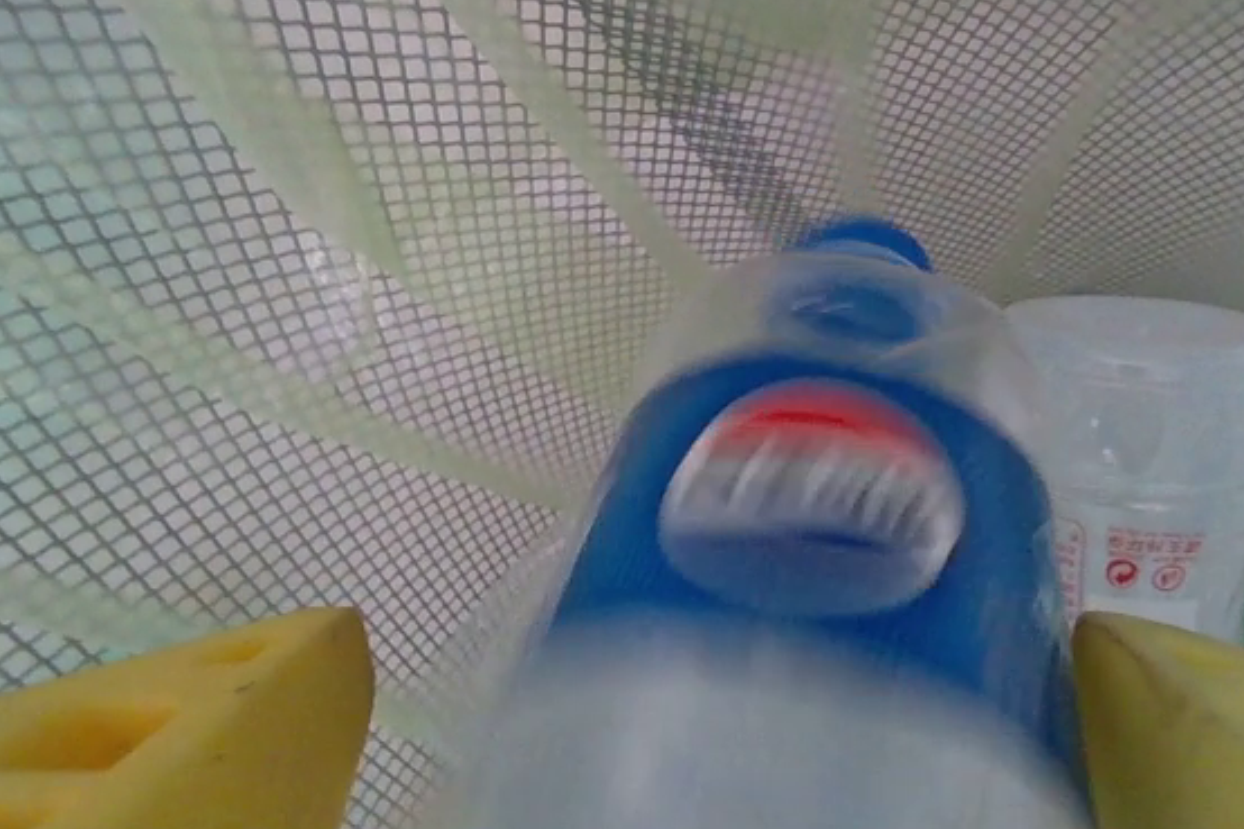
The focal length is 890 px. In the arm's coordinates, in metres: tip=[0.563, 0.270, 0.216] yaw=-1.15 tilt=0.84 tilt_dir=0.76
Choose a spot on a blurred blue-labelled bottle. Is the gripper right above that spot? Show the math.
Blurred blue-labelled bottle: pixel (811, 540)
Going straight down, the gripper lands at: (718, 652)
Offset right in the image ≈ 0.013 m
Offset up in the image ≈ 0.010 m
Image right, in the arm's axes = (cos(yaw), sin(yaw)) = (cos(-1.15), sin(-1.15)) = (0.408, -0.913)
Image up, in the arm's axes = (-sin(yaw), cos(yaw)) = (0.913, 0.408)
Move = offset right × image right + offset up × image up = 0.013 × (0.408, -0.913) + 0.010 × (0.913, 0.408) = (0.014, -0.008) m
New position = tip + move = (0.563, 0.270) + (0.014, -0.008) = (0.577, 0.262) m
Length of the move = √(0.014² + (-0.008)²) = 0.016 m
Lined up (within 0.02 m)? 0.016 < 0.02, so yes
